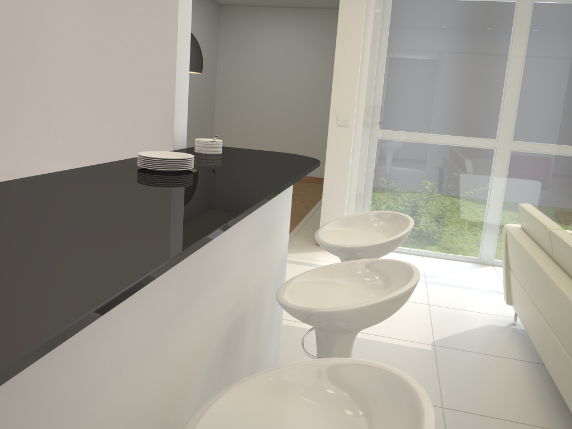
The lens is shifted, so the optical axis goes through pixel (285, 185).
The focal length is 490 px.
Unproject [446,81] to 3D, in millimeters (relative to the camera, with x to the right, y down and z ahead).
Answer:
(1590, -1025, 4897)

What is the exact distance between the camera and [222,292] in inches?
60.0

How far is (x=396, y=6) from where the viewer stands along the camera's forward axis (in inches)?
193

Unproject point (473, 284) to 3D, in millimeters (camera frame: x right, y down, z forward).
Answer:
(1684, 893, 4444)

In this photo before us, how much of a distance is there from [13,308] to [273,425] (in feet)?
1.77

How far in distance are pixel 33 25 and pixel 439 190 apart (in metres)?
3.92

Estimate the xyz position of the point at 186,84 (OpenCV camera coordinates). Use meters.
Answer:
(-0.52, -0.52, 2.57)

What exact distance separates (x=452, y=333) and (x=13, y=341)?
3322 mm

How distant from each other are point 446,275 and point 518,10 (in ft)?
8.46

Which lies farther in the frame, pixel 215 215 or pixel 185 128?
pixel 185 128

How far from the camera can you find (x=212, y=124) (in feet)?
31.8

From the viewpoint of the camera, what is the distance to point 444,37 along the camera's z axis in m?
4.84

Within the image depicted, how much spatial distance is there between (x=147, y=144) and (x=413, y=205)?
132 inches

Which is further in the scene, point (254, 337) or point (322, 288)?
point (254, 337)

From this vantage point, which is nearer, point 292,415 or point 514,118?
point 292,415

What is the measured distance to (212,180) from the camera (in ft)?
5.61

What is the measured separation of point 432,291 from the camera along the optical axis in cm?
419

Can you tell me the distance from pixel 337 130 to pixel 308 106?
4.35 metres

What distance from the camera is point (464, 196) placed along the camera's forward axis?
198 inches

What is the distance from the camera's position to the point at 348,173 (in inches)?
201

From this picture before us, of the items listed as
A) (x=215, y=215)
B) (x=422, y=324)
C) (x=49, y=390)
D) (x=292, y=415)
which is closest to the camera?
(x=49, y=390)

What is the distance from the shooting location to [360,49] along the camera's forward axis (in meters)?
4.89

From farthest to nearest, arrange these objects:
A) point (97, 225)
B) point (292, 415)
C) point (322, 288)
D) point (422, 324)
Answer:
point (422, 324)
point (322, 288)
point (97, 225)
point (292, 415)
